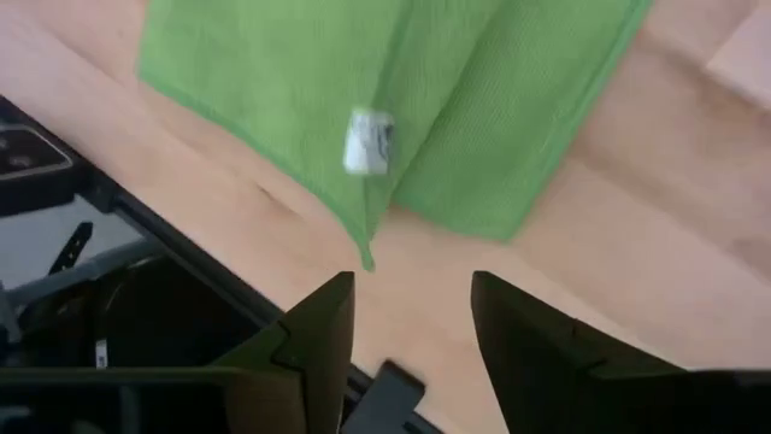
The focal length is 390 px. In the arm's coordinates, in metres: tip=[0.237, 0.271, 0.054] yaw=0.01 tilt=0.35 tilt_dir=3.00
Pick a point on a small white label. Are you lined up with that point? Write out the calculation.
Small white label: pixel (369, 142)
Spot straight below the gripper: (461, 217)
Error right in the picture ≈ -0.041 m
Error up in the picture ≈ 0.030 m
Picture right, in the arm's axes = (cos(yaw), sin(yaw)) = (cos(0.01), sin(0.01)) = (1.000, 0.010)
Picture up, in the arm's axes = (-sin(yaw), cos(yaw)) = (-0.010, 1.000)
Move = error right × picture right + error up × picture up = -0.041 × (1.000, 0.010) + 0.030 × (-0.010, 1.000) = (-0.041, 0.030) m
New position = tip + move = (0.237, 0.271) + (-0.041, 0.030) = (0.196, 0.301) m
Distance to move = √((-0.041)² + 0.030²) = 0.051 m
Lined up (within 0.02 m)? 0.051 ≥ 0.02, so no
